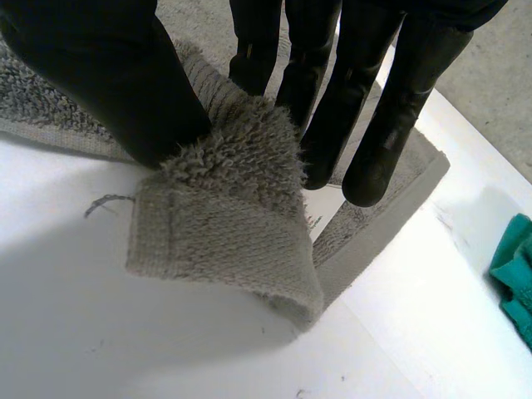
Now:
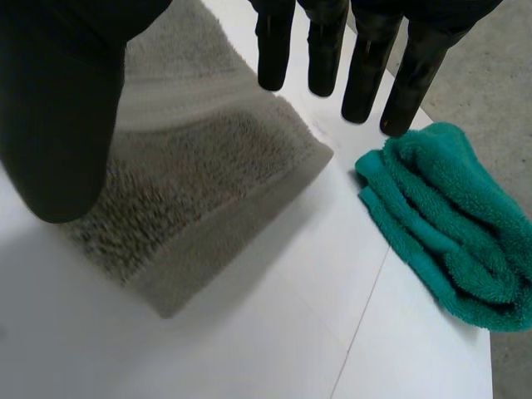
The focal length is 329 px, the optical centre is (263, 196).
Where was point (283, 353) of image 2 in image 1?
out of view
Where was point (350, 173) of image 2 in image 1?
[485, 276]
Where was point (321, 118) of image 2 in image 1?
[442, 208]
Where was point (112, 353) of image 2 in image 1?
out of view
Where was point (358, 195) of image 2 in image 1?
[500, 306]
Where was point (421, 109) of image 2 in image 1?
[516, 170]
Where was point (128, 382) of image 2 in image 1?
out of view
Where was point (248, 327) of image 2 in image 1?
out of view
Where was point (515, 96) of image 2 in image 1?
out of view
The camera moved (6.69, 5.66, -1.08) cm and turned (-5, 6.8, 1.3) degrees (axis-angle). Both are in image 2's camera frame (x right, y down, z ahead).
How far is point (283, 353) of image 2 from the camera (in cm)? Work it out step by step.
Match in image 1: out of view, so can't triangulate
Estimated depth ≈ 15.7 cm
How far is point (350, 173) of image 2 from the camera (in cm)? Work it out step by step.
Match in image 1: (485, 276)
Lens distortion: small
Without the rotation = (485, 276) rotated by (5, -6.8, -1.3) degrees = (431, 238)
Shift in x = 431 - 350 = 81 px
Pixels from centre = 431 - 263 = 168 px
Depth = (focal length · move right - pixels from centre · move ahead) / shift = (329 · 6.69 - 168 · (-1.08)) / 81 = (2201.01 - (-181.44)) / 81 = 2382.45 / 81 = 29.4 cm
